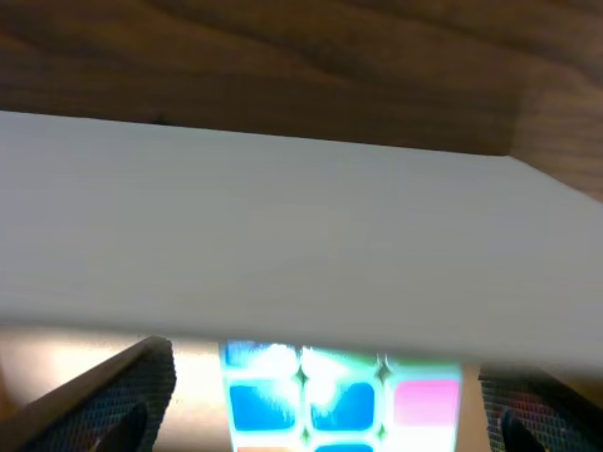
> From the camera, how far is the spot at pixel (381, 123), in centimeters? Format: JSON
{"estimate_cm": 13.0}
> Depth of the spot at pixel (564, 78) from the viewer, in centimeters? Format: JSON
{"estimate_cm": 12.2}
> What distance separates the spot at pixel (194, 54) from the spot at pixel (431, 133), in centimeters? Format: JSON
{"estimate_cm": 7.8}
> please estimate depth for the spot at pixel (411, 74)
I need it in centimeters. Format: JSON
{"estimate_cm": 12.4}
> Looking at this photo, what's the depth of the spot at pixel (194, 54), in centimeters? Format: JSON
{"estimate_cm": 12.5}
> How far apart are the spot at pixel (336, 391) and the spot at pixel (564, 78) in real space, point to point, in centimeters? Format: JSON
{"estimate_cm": 11.6}
> From the spot at pixel (381, 123), how far is the spot at pixel (70, 35), in centimeters? Format: JSON
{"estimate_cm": 9.8}
> Looking at this photo, would you say the spot at pixel (336, 391) is nearer to the camera than the spot at pixel (431, 133)? Format: JSON
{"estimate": true}
